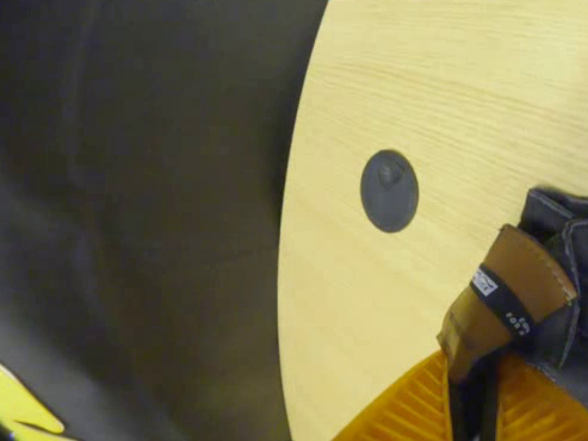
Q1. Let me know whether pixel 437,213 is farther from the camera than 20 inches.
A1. no

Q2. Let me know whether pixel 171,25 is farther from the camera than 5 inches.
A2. yes

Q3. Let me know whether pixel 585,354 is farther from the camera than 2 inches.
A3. yes

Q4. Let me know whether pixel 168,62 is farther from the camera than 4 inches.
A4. yes

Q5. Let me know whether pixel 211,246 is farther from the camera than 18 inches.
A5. no

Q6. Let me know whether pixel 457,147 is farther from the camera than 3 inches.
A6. yes

